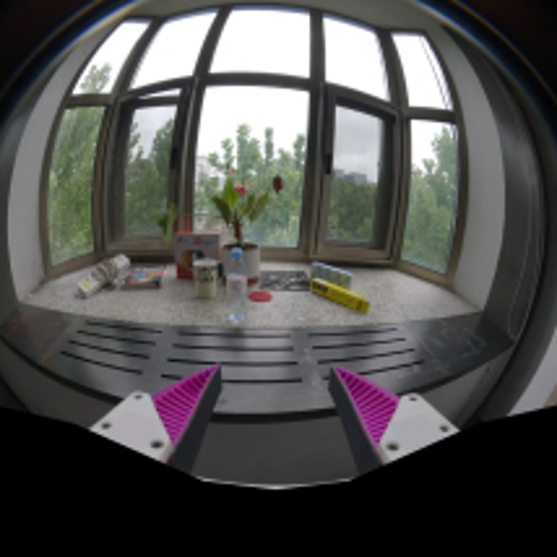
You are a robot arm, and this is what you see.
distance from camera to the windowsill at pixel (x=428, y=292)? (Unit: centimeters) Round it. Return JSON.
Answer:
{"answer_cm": 103}
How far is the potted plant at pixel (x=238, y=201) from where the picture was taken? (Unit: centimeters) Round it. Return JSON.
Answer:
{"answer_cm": 98}
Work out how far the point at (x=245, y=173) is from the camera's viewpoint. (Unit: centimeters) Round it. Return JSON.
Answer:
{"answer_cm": 118}
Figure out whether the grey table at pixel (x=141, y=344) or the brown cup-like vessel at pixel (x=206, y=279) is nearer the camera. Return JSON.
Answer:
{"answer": "grey table"}
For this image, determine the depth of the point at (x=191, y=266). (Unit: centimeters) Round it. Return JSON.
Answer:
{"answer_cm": 97}
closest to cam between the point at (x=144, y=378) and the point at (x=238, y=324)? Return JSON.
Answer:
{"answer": "point at (x=144, y=378)"}
